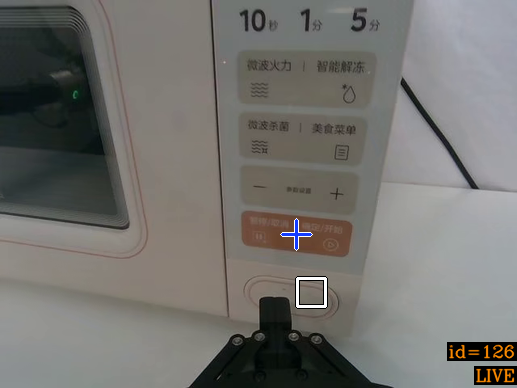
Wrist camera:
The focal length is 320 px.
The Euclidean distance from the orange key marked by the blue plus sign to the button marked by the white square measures 4 centimetres.
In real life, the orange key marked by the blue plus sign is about 6 centimetres long.
